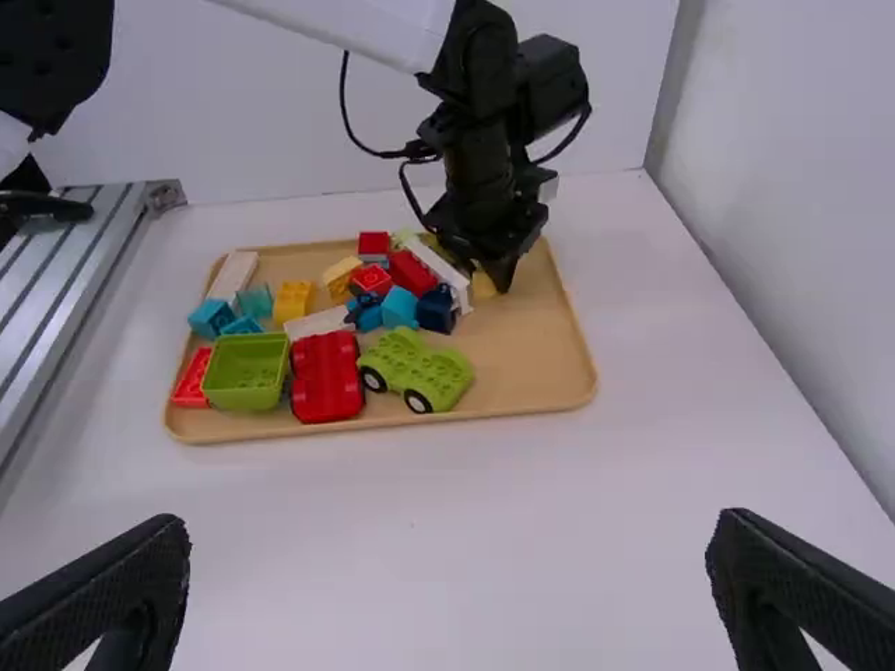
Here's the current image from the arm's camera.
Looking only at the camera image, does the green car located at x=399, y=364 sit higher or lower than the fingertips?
higher
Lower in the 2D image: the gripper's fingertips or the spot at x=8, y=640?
the spot at x=8, y=640
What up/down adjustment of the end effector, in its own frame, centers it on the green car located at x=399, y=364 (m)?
0.156 down
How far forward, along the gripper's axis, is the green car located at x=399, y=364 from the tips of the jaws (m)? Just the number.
0.358
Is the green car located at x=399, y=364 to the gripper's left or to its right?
left
